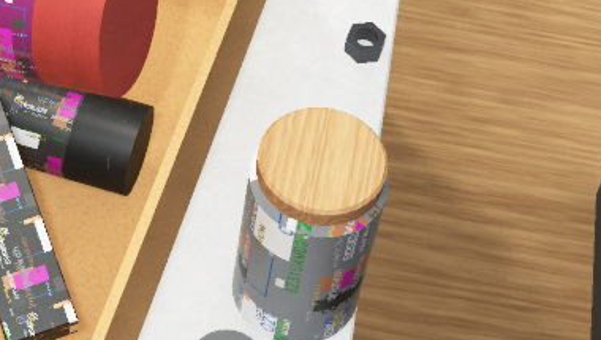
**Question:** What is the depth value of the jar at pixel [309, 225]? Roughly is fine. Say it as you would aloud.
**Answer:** Ninety-two centimetres.

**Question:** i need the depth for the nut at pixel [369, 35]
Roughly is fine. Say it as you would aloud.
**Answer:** One hundred seventeen centimetres.

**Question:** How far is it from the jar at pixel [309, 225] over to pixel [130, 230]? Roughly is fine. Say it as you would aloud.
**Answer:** Eighteen centimetres.

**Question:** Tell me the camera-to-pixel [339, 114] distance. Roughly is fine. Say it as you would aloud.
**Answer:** Ninety-five centimetres.

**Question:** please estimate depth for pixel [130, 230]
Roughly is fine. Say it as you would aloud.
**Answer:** One hundred six centimetres.

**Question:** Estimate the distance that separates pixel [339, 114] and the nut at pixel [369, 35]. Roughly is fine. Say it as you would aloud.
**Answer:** Twenty-three centimetres.

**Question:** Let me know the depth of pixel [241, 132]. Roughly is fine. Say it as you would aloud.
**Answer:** One hundred twelve centimetres.

